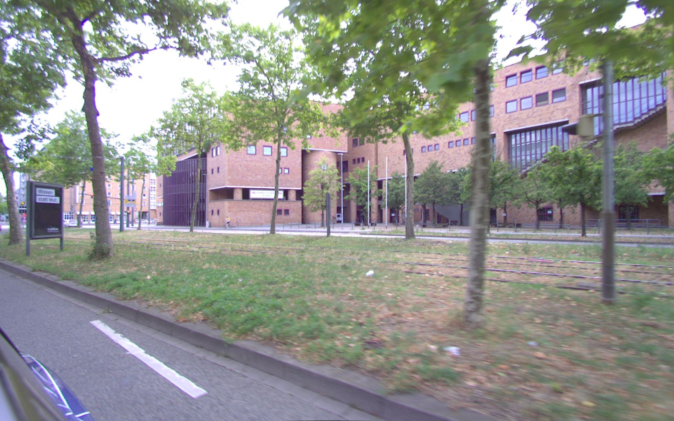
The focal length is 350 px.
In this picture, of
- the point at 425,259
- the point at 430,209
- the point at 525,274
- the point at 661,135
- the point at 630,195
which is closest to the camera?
the point at 525,274

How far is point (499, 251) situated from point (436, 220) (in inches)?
1146

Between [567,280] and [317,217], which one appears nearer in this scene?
[567,280]

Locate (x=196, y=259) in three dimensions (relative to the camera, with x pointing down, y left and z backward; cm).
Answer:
(142, 397, -1028)

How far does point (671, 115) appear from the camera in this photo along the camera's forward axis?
3387 centimetres

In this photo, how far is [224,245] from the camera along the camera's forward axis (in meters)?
17.5

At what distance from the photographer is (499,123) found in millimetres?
3483

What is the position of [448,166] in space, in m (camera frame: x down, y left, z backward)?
(-6.14, -17.39, -52.15)

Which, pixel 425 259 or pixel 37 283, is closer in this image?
pixel 37 283

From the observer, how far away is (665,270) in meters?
8.02

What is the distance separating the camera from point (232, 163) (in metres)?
53.9

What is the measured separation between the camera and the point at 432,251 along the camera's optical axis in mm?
13032

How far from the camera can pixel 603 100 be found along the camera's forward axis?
4884 millimetres

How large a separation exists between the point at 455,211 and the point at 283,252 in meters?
40.5

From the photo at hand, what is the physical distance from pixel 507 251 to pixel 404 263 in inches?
196

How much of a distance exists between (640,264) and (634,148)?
3086cm

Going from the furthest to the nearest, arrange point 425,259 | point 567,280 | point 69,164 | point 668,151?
point 69,164 > point 668,151 > point 425,259 > point 567,280

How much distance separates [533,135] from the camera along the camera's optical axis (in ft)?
154

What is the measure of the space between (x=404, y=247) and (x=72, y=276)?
11.3 metres

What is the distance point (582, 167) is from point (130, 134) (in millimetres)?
39433

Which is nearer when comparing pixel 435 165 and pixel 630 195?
pixel 630 195

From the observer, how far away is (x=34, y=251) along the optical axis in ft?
43.7

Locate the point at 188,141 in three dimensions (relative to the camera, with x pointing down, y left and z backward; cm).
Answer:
(-559, 1204, -2948)
